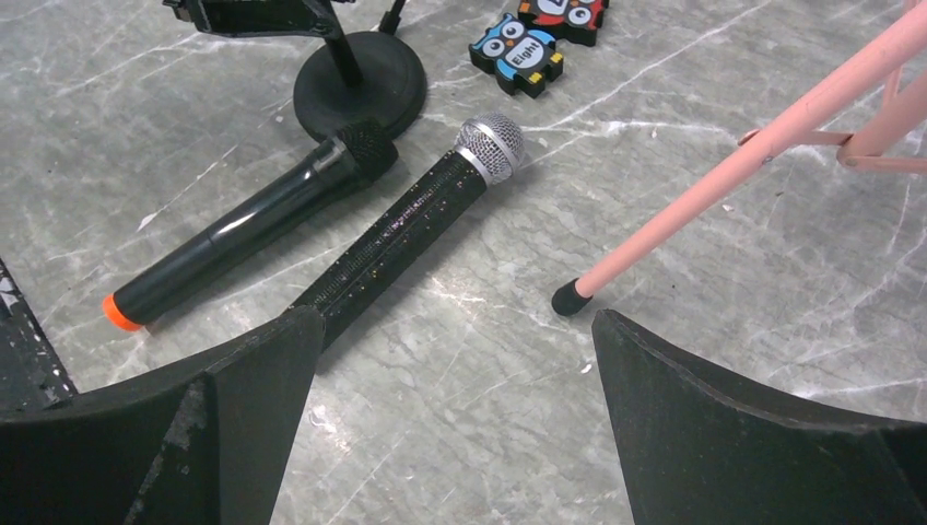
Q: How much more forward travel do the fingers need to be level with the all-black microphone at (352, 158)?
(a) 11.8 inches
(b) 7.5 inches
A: (b)
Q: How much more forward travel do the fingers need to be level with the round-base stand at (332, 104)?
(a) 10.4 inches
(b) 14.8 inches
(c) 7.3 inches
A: (a)
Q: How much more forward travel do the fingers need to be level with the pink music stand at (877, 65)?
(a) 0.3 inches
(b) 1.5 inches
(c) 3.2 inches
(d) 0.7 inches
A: (c)
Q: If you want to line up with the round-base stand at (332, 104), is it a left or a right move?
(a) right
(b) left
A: (b)
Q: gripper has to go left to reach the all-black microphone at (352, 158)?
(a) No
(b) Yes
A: (b)
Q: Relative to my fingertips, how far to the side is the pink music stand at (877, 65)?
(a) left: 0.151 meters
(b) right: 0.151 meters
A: (b)
